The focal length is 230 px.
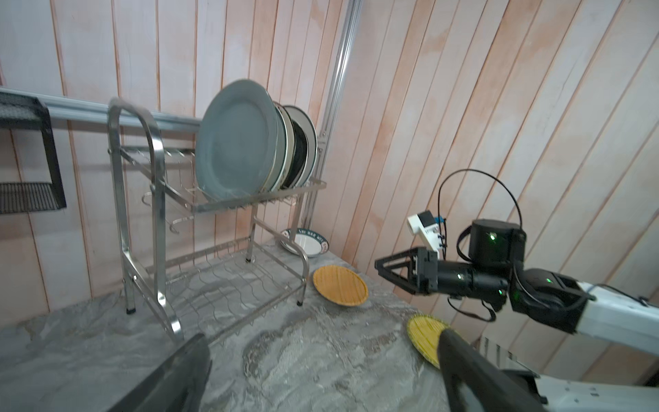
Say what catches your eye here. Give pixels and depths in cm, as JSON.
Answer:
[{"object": "yellow woven plate", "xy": [426, 335], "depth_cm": 63.5}]

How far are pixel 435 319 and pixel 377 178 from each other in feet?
1.53

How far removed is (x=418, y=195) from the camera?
775mm

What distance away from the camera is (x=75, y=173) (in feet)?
1.45

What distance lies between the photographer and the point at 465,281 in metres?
0.37

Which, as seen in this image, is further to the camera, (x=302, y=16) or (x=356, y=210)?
(x=356, y=210)

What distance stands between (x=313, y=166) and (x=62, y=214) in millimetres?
492

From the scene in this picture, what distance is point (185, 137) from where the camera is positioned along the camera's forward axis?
0.56 metres

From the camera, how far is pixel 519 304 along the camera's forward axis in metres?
0.34

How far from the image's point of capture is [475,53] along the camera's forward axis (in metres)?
0.64

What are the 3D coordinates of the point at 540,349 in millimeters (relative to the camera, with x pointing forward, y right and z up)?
(629, 593, -355)

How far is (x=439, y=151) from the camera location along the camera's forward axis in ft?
2.36

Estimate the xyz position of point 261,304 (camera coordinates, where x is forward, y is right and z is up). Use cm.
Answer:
(59.1, -15.9, -22.4)

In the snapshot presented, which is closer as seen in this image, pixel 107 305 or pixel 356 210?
pixel 107 305

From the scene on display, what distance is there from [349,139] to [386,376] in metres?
0.72

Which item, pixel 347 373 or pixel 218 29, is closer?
pixel 347 373

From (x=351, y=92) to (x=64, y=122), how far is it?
77.3cm

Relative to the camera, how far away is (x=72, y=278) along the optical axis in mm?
483
